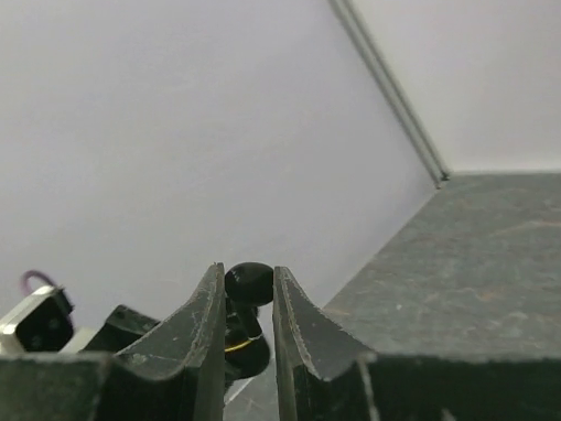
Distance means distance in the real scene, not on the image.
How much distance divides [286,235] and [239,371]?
54.5cm

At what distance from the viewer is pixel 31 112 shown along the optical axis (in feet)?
2.064

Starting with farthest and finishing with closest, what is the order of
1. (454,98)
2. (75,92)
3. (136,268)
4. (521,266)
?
(454,98), (136,268), (75,92), (521,266)

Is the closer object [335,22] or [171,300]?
[171,300]

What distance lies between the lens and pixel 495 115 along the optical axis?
29.80 inches

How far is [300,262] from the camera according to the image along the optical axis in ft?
2.760

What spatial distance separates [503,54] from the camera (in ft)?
2.209

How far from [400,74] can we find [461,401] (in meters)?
0.903

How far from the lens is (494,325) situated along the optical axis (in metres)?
0.530

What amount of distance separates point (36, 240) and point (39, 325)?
404 mm

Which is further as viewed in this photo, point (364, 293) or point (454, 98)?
point (454, 98)

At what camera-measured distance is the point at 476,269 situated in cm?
62.8

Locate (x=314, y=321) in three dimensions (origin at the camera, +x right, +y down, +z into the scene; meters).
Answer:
(0.008, 0.025, 0.096)

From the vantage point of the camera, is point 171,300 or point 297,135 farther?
point 297,135

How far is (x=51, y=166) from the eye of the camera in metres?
0.645

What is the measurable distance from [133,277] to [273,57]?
46.2 centimetres

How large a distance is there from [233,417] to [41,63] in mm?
621

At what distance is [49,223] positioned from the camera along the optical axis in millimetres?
649

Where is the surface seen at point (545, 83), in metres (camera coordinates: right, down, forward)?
(0.391, -0.188, 0.656)

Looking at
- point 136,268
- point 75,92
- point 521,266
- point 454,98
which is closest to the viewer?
point 521,266

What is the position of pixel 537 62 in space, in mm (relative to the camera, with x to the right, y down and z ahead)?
(372, -215, 643)

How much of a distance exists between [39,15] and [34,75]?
0.088 meters

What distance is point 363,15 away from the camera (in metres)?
0.832
